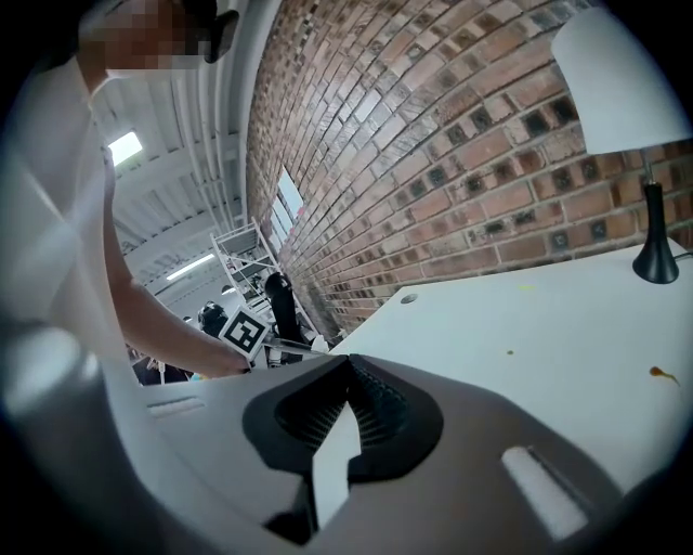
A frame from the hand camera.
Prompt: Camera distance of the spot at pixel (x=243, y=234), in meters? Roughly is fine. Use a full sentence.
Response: The spot at pixel (x=243, y=234) appears at a camera distance of 1.96 meters.

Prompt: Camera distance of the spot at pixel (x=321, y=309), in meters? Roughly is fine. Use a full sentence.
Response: The spot at pixel (x=321, y=309) appears at a camera distance of 1.59 meters.

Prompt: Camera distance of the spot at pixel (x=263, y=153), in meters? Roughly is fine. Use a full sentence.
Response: The spot at pixel (x=263, y=153) appears at a camera distance of 1.00 meters.

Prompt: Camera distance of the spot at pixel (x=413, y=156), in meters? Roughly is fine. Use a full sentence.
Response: The spot at pixel (x=413, y=156) appears at a camera distance of 0.37 meters.

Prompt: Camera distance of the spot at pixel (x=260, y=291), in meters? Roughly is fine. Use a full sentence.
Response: The spot at pixel (x=260, y=291) appears at a camera distance of 2.05 meters.

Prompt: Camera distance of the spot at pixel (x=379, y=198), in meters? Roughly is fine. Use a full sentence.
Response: The spot at pixel (x=379, y=198) appears at a camera distance of 0.52 meters.

